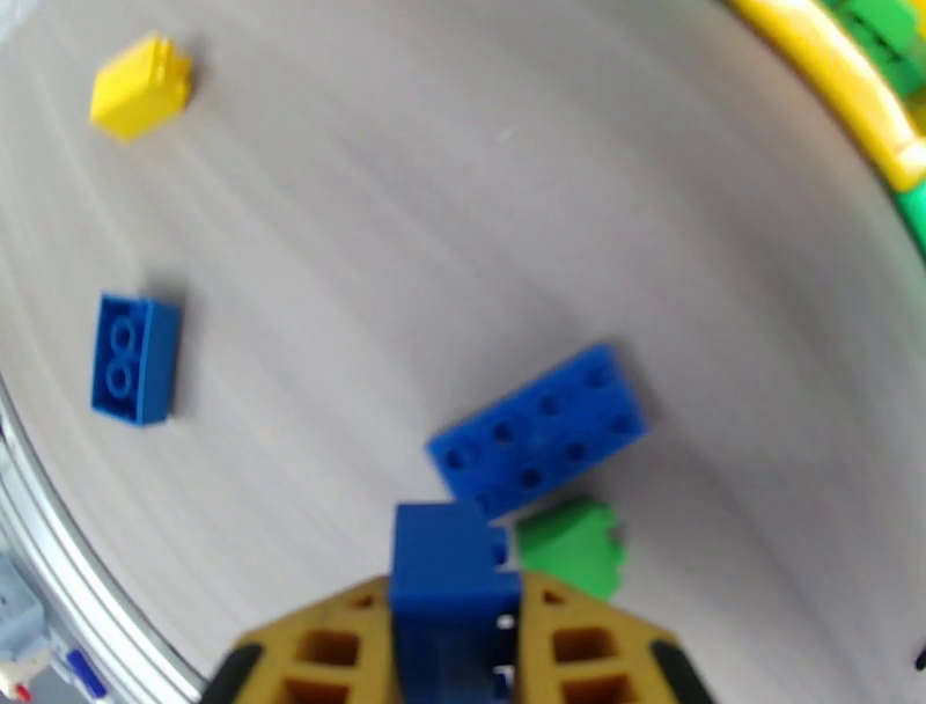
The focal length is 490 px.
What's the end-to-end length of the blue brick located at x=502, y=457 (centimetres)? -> 6.3
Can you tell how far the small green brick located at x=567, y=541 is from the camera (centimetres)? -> 13.5
